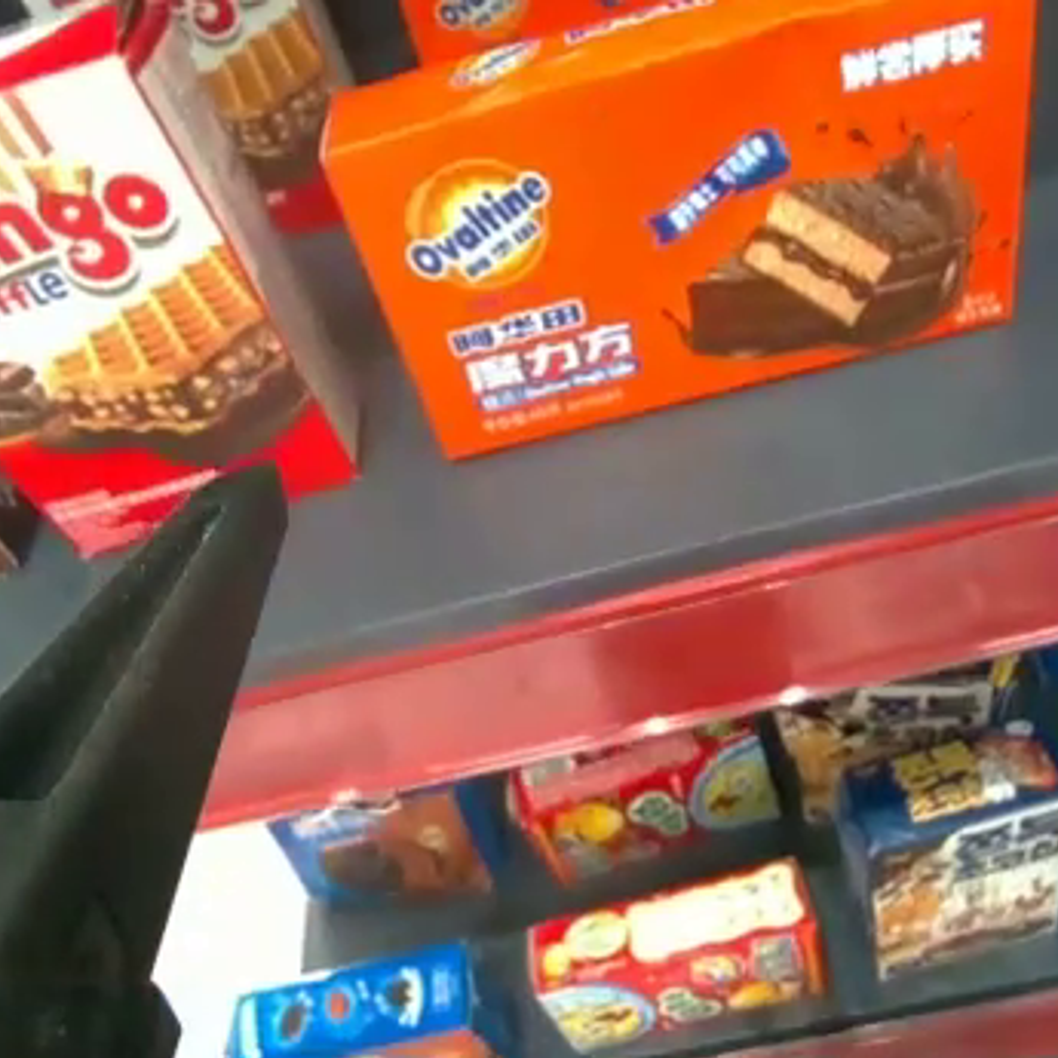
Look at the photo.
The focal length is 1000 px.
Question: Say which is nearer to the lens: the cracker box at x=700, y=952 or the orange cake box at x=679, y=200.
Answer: The orange cake box

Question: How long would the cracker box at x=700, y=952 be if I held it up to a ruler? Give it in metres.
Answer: 0.153 m

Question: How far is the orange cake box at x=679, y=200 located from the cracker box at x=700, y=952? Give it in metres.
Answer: 0.404 m

